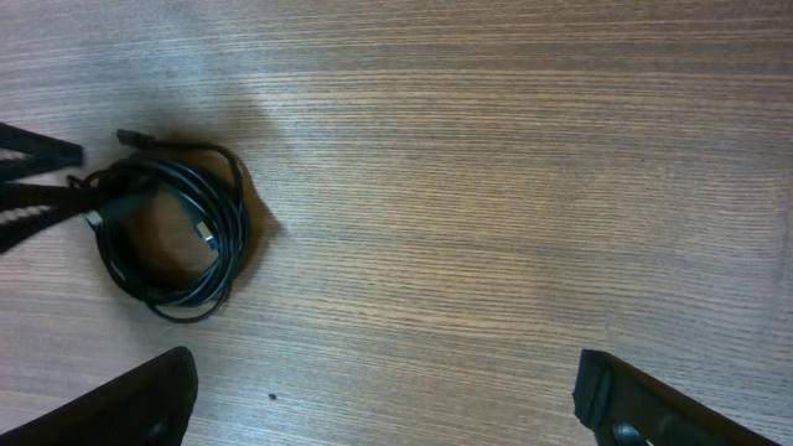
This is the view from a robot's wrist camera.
Q1. from the fingertips, is the coil at 174,236 under 540 mm away
Yes or no?
A1. Yes

